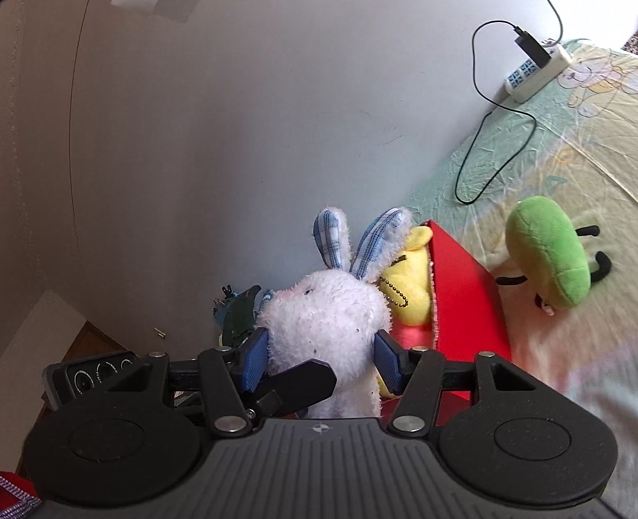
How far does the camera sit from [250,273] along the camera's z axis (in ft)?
3.572

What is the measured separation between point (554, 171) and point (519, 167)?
8.2 centimetres

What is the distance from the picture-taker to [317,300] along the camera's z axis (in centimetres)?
14.1

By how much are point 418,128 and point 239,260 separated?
73.3 centimetres

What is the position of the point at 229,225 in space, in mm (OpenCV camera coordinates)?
(-290, -110, 956)

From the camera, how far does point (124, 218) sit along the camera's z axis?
105.8cm

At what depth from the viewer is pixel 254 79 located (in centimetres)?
62.1

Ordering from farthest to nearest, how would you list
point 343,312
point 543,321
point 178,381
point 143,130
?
point 143,130 → point 543,321 → point 343,312 → point 178,381

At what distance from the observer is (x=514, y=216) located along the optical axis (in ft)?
0.838

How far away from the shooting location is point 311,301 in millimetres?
141

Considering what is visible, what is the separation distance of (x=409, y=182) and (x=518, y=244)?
50.3 cm

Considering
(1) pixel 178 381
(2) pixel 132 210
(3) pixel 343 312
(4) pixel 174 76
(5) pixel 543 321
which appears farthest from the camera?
(2) pixel 132 210

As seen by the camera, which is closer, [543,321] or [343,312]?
[343,312]

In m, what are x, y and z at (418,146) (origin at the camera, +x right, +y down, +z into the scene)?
(0.232, -0.264, 0.651)

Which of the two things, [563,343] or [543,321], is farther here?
[543,321]

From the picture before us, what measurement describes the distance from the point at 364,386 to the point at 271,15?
2.346 ft

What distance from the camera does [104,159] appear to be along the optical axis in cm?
87.5

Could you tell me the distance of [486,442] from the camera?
1.78 inches

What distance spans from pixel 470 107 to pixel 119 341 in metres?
2.826

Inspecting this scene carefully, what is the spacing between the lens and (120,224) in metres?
1.092

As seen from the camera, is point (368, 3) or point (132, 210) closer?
point (368, 3)

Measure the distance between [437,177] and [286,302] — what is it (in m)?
0.613

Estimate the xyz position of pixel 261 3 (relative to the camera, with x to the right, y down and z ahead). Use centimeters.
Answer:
(-12.9, -56.6, 48.5)
